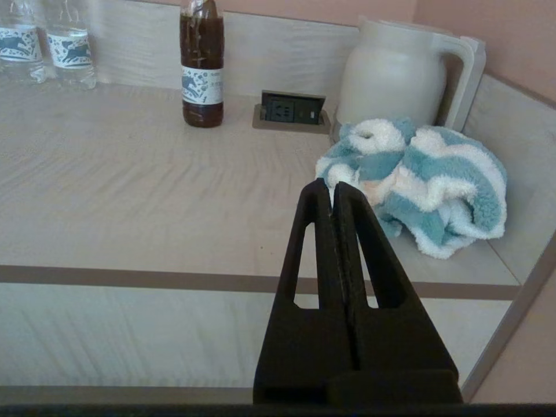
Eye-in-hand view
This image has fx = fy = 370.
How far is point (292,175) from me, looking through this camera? Roughly 489 millimeters.
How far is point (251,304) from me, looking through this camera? Roughly 340 millimeters.
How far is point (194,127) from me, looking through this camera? Roughly 598 millimeters.
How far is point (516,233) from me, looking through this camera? Roughly 343 millimeters.
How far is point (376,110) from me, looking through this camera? Roughly 470 millimeters.
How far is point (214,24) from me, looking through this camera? Roughly 523 millimeters.
